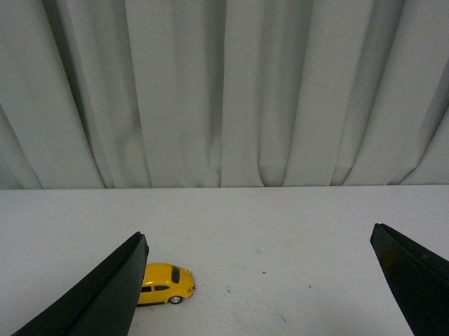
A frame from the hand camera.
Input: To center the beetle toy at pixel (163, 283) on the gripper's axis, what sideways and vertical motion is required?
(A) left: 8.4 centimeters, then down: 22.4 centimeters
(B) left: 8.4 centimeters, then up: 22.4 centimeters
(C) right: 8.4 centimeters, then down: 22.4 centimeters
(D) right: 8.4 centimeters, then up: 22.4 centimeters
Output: A
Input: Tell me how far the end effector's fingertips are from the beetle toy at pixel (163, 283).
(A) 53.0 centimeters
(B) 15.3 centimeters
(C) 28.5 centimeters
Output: C
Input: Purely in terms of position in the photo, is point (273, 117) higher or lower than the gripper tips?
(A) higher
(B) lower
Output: A
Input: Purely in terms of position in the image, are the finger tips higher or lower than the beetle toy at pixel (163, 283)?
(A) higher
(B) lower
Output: A
